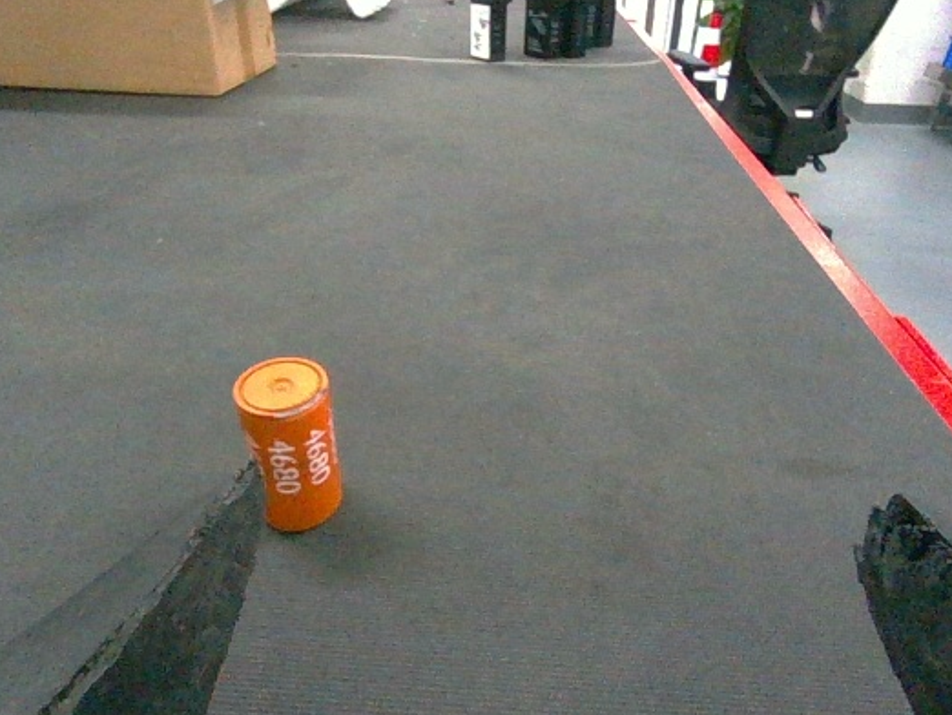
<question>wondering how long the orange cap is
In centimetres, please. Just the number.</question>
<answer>9.0</answer>
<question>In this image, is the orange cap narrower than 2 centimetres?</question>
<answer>no</answer>
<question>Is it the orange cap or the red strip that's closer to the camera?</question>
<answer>orange cap</answer>
